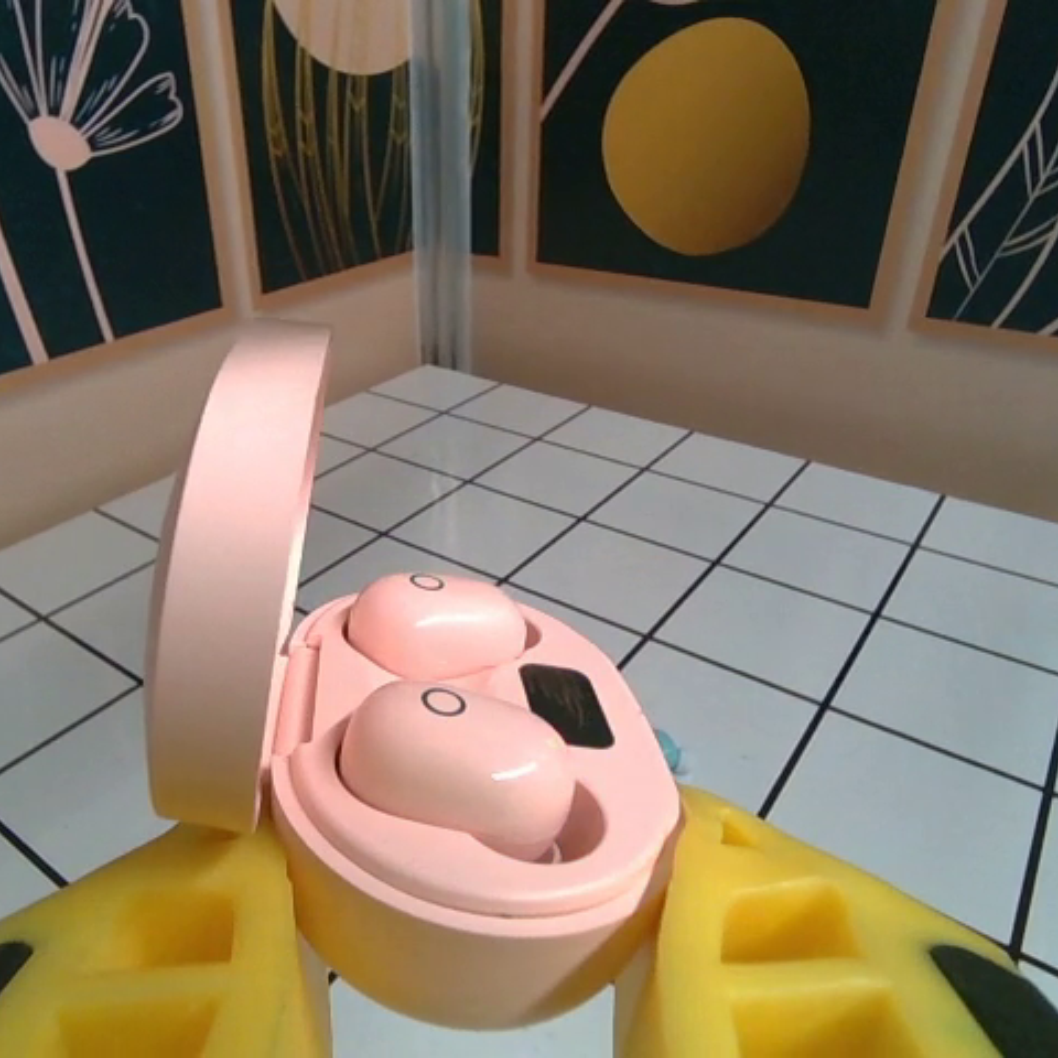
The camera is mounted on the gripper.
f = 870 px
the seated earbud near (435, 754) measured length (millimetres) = 21
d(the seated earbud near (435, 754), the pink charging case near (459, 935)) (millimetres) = 14
